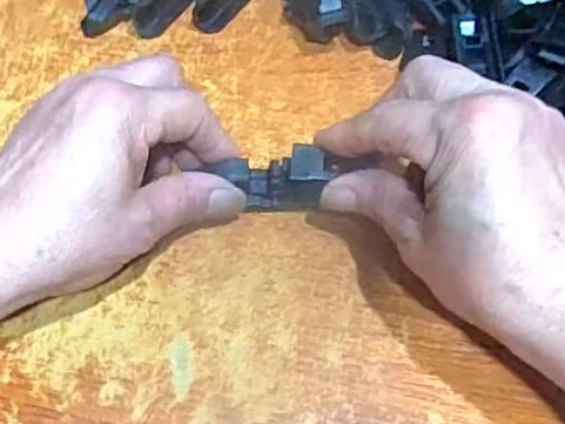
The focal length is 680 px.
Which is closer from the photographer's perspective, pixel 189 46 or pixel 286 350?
pixel 286 350

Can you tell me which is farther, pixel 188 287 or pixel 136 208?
pixel 188 287

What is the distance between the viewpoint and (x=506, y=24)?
38.6 centimetres

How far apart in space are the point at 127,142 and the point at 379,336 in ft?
0.44

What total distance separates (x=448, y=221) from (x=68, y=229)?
0.449 ft

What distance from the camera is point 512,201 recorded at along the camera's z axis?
24.0 cm

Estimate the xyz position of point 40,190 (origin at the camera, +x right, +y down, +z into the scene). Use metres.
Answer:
(-0.091, -0.008, 0.248)

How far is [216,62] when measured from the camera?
1.260 ft

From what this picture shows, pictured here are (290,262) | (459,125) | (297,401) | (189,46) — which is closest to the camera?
(459,125)

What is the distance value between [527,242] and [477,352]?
0.07 m

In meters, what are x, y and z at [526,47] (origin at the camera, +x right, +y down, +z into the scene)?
(0.121, -0.082, 0.372)

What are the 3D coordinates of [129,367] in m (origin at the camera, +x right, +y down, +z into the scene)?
(-0.064, 0.065, 0.278)

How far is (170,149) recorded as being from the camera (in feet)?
1.08

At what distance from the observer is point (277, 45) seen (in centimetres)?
39.6

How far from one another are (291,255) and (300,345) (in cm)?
4.5

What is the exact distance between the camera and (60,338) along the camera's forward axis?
0.28 m

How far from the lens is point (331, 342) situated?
0.29 m

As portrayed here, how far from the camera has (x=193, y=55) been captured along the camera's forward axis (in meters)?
0.39

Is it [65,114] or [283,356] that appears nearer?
[65,114]

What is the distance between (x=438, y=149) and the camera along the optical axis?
0.25 m

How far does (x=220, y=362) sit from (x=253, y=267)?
49mm

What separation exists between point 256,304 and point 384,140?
0.09 meters

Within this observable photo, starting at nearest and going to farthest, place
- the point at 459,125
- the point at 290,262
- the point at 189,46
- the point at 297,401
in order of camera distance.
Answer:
the point at 459,125 → the point at 297,401 → the point at 290,262 → the point at 189,46
